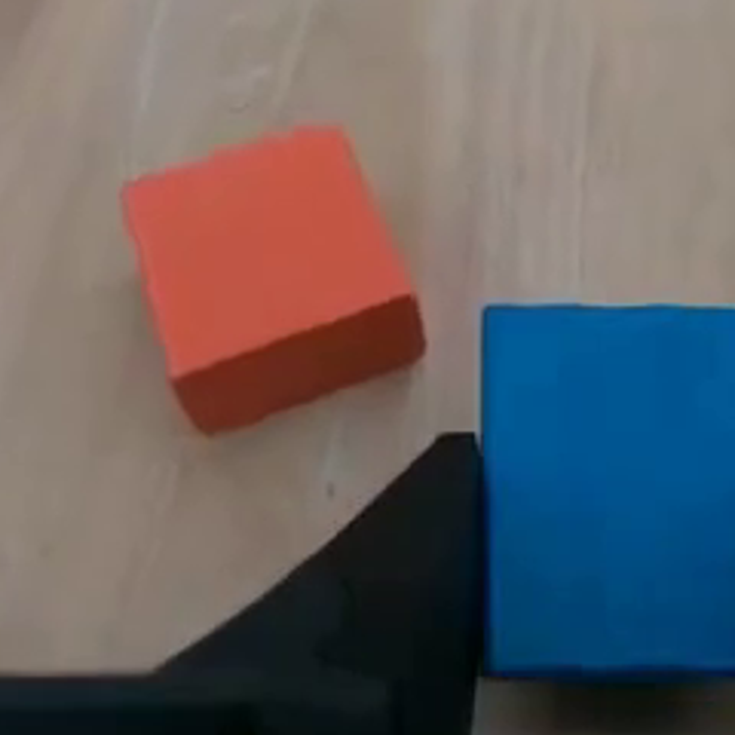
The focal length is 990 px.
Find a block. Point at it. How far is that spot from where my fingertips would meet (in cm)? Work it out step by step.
Where the fingertips would meet: pixel (606, 471), depth ≈ 10.9 cm
Block: pixel (626, 439), depth ≈ 9.9 cm
Forward = object depth − fingertip depth = 9.9 − 10.9 = -1.0 cm
Right of the fingertips ≈ 0.1 cm
Down from the fingertips ≈ -0.5 cm
Total distance = √(forward² + right² + down²) = √((-1.0)² + 0.1² + (-0.5)²) = 1.1 cm
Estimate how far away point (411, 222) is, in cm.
14.0
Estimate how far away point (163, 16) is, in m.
0.16
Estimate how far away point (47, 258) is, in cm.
13.7
